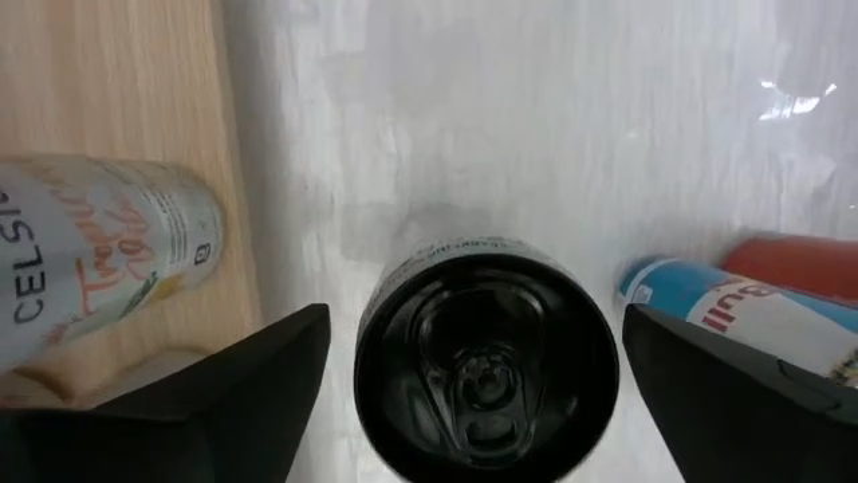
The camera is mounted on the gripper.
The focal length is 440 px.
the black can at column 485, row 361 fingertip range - 2.7 centimetres.
